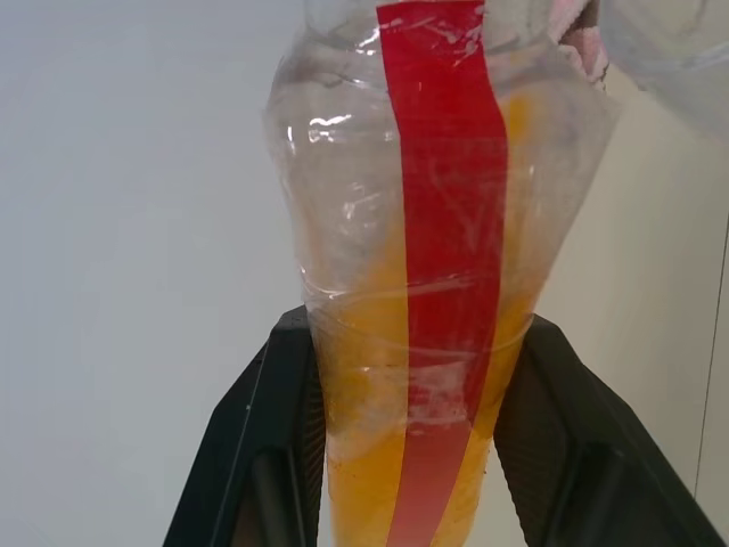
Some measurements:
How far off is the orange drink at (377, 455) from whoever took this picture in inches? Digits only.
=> 3.1
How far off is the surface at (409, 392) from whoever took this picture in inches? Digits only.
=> 2.7
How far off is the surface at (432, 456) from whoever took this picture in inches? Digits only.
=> 3.0
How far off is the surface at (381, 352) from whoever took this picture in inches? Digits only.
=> 2.6
